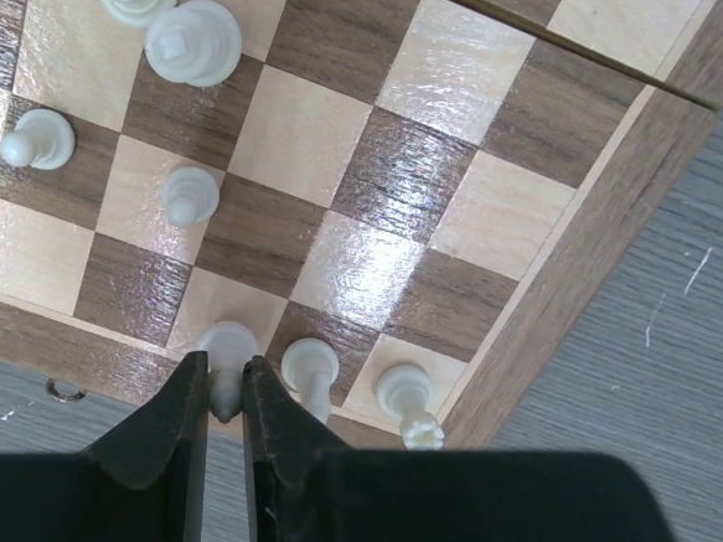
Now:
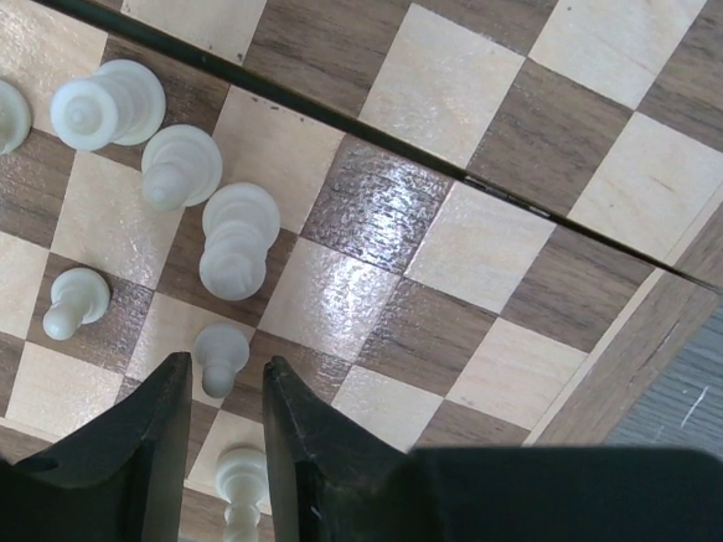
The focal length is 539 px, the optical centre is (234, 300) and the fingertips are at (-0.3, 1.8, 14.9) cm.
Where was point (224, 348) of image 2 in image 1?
[193, 192]
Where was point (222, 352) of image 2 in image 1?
[190, 194]
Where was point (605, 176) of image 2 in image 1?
out of view
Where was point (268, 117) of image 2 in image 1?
out of view
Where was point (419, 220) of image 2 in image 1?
[388, 39]
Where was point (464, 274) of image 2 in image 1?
[440, 101]
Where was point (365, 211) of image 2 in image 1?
[330, 30]
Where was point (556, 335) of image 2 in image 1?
[541, 169]
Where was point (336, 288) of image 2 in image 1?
[307, 122]
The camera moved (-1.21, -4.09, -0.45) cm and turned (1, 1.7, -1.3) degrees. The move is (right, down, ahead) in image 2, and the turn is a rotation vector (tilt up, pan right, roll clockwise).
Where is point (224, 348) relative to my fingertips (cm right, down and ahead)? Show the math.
In image 1: (193, 192)
Lens distortion: small
Corrected for the turn = (193, 192) rotated by (-1, -1.7, 1.3) degrees = (179, 200)
Disparity in y = 200 - 348 = -148 px
Pixels from centre = 200 - 300 = -100 px
Depth = (focal length × move down - pixels from centre × move ahead) / disparity = (539 × (-4.09) - (-100) × (-0.45)) / (-148) = (-2204.51 - 45) / (-148) = -2249.51 / (-148) = 15.2 cm
Right of the camera = (x - centre x) × depth / focal length = (224 - 234) × 15.2 / 539 = -0.3 cm
Down from the camera = (y - centre y) × depth / focal length = (348 - 300) × 15.2 / 539 = 1.4 cm
From the fingertips = (right, down, depth) - fingertips = (-0.3, 1.4, 15.2) - (-0.3, 1.8, 14.9) = (0.0, -0.4, 0.3) cm
Is that point where the fingertips would close? yes
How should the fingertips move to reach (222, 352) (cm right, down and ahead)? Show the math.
In image 1: (190, 194)
Lens distortion: small
Corrected for the turn = (190, 194) rotated by (-1, -1.7, 1.3) degrees = (176, 202)
Disparity in y = 202 - 352 = -150 px
Pixels from centre = 202 - 300 = -98 px
Depth = (focal length × move down - pixels from centre × move ahead) / disparity = (539 × (-4.09) - (-98) × (-0.45)) / (-150) = (-2204.51 - 44.1) / (-150) = -2248.61 / (-150) = 15.0 cm
Right of the camera = (x - centre x) × depth / focal length = (222 - 234) × 15.0 / 539 = -0.3 cm
Down from the camera = (y - centre y) × depth / focal length = (352 - 300) × 15.0 / 539 = 1.4 cm
From the fingertips = (right, down, depth) - fingertips = (-0.3, 1.4, 15.0) - (-0.3, 1.8, 14.9) = (0.0, -0.4, 0.1) cm
Is that point where the fingertips would close? yes
